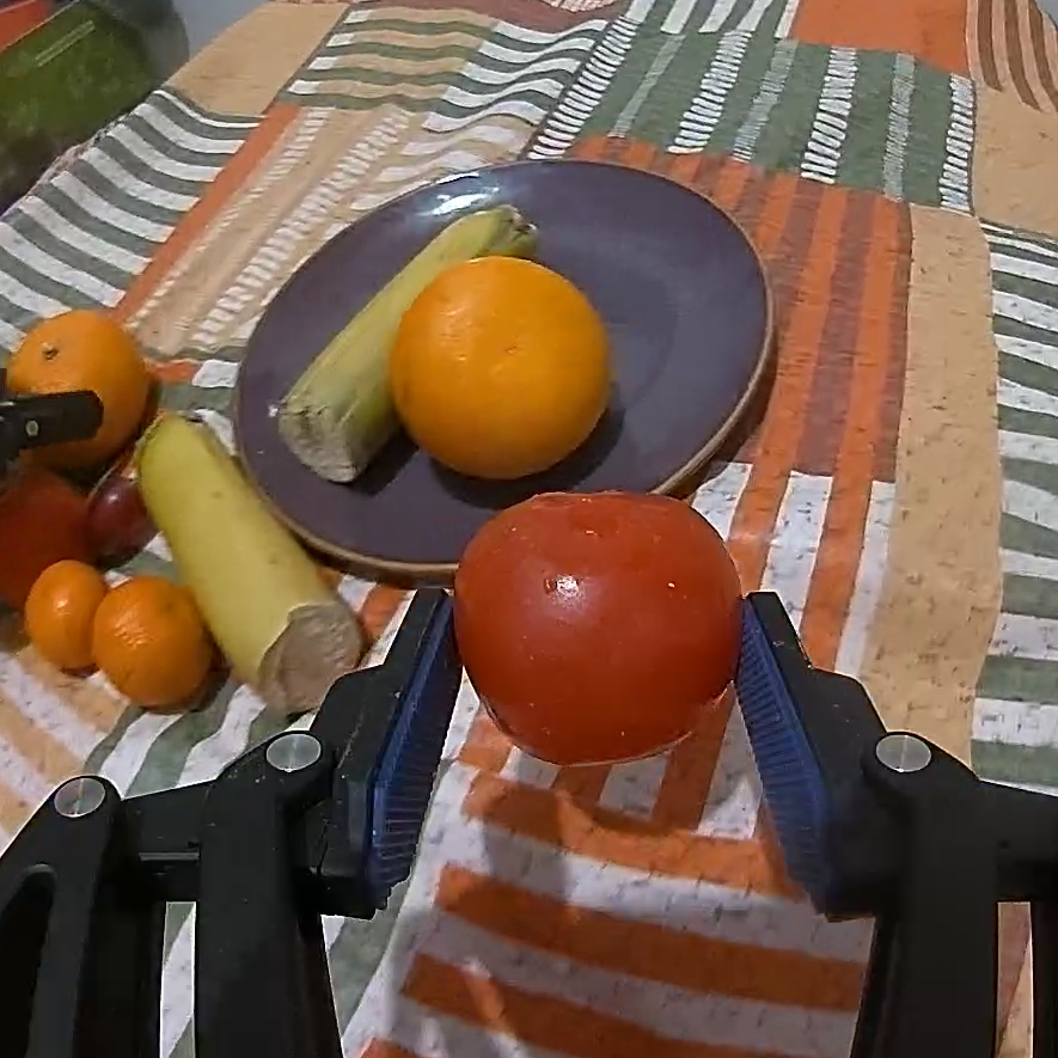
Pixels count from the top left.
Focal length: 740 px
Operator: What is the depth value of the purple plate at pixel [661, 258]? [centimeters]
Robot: Approximately 26.3cm.
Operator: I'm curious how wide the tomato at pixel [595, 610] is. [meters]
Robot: Best guess: 0.042m.
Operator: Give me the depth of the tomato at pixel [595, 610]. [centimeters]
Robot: About 9.7cm from the camera.
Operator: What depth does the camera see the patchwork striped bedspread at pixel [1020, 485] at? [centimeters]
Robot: It's roughly 19.5cm from the lens.
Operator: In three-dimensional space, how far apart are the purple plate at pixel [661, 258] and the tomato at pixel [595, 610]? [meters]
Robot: Around 0.190m.
